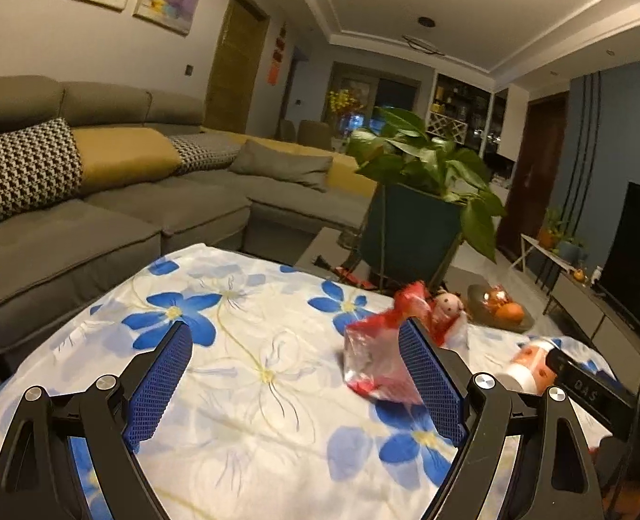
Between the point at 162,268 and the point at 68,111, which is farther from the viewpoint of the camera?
the point at 68,111

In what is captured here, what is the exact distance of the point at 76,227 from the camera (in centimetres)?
59.5

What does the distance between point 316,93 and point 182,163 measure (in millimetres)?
3853

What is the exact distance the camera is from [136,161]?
3.515 feet

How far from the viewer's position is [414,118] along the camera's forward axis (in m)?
0.376

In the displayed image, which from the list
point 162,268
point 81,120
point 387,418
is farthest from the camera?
point 81,120

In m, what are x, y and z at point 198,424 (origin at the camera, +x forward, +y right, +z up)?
(0.149, -0.074, -0.105)

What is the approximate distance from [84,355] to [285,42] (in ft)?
14.386

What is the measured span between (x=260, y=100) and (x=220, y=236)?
2.834 m

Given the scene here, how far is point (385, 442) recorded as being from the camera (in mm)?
182

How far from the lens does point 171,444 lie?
12.9cm

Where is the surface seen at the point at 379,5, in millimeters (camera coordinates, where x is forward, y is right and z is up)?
(2495, 825, 3115)

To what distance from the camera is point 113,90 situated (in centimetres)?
103.6

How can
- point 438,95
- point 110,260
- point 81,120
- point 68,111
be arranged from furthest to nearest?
point 438,95 > point 81,120 > point 68,111 > point 110,260

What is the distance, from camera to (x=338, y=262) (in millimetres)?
823

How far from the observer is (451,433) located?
6.7 cm

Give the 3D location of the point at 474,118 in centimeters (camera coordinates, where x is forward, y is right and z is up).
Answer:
(393.5, 264.8, 230.7)

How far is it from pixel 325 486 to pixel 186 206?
1.072 meters

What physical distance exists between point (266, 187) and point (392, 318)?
1446mm

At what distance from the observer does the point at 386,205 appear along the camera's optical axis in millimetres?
449

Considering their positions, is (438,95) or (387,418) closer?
(387,418)

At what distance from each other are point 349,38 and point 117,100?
4201 mm
